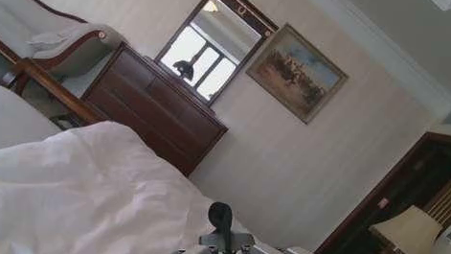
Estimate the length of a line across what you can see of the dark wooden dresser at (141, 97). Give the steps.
Actual span: about 112.5 cm
Edge pixels: (102, 69), (211, 148)
Span in pixels = sqrt((211 - 102)^2 + (148 - 69)^2) = 135 px
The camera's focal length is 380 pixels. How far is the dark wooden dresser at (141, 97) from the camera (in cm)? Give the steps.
Distance = focal length * actual span / span in pixels = 380 * 112.5 / 135 = 316.7 cm
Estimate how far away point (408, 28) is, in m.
3.148
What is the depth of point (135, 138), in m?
1.699
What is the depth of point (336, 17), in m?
3.535
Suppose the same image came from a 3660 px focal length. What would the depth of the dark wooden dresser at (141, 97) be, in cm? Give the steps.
Distance = focal length * actual span / span in pixels = 3660 * 112.5 / 135 = 3050.0 cm
